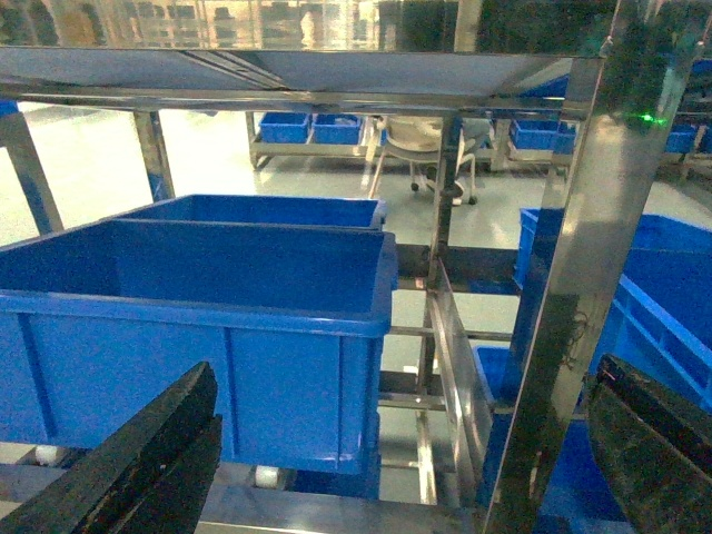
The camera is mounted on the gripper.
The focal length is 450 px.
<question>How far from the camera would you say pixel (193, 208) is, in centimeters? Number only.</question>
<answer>104.3</answer>
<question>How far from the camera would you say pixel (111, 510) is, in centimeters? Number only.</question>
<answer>6.5</answer>
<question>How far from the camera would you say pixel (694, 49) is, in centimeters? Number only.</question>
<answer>18.1</answer>
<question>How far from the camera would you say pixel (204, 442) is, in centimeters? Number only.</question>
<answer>9.2</answer>
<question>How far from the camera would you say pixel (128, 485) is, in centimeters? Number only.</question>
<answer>6.9</answer>
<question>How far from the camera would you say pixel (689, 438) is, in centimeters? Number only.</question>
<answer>7.5</answer>
